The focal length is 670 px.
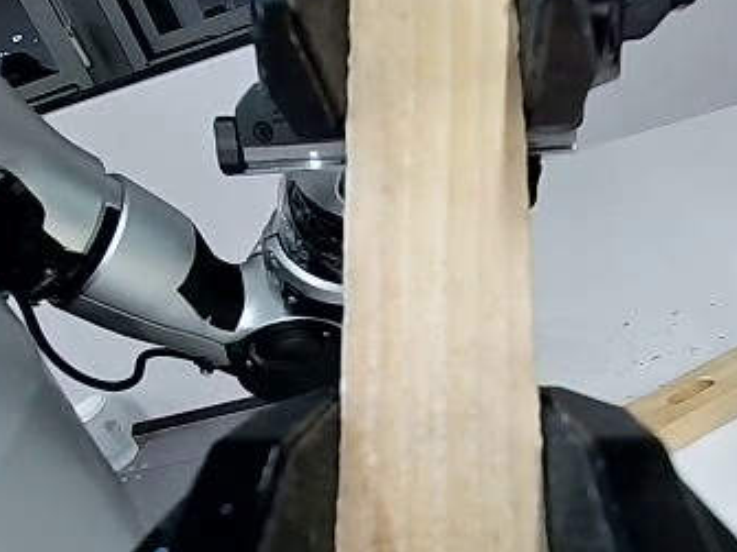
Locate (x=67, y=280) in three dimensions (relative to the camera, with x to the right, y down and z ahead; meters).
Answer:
(-0.143, 0.004, 0.352)

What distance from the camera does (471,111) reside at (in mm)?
108

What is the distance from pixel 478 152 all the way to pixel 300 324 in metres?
0.27

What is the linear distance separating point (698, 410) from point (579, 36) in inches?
11.92

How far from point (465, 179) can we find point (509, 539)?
54 millimetres

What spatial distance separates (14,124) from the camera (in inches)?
13.06

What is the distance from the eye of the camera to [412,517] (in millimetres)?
87

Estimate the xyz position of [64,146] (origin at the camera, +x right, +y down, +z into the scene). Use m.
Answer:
(-0.142, -0.060, 0.357)

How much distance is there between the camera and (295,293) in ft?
1.19

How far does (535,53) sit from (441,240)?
0.03 metres

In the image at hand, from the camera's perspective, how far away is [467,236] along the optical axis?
10.2 cm

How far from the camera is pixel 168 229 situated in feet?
1.24

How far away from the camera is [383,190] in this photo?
0.11 m

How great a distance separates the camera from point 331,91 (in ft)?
0.39

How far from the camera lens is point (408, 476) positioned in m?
0.09

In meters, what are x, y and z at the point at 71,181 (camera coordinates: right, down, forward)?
(-0.136, -0.042, 0.347)
